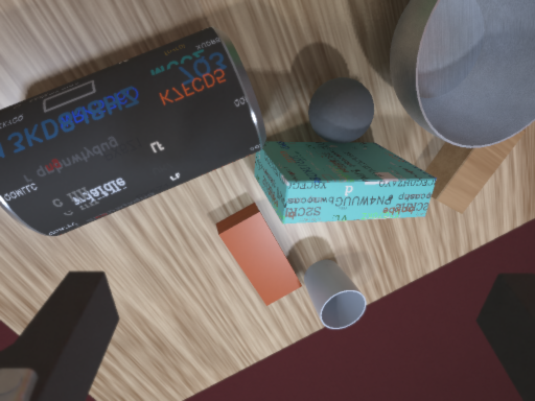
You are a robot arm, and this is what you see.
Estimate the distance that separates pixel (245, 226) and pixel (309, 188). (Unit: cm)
7.7
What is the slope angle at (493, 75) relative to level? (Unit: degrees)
58
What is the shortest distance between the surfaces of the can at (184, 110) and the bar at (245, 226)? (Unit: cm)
5.2
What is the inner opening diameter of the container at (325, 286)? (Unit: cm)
3.5
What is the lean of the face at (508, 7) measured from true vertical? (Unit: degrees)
32
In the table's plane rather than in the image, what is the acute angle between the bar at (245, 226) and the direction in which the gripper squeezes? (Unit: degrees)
64
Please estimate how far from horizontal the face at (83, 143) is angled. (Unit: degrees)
20
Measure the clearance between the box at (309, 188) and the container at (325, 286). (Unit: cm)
7.4
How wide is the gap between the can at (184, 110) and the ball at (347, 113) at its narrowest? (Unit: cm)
3.5
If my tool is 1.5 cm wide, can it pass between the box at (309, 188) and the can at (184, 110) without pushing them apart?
No.
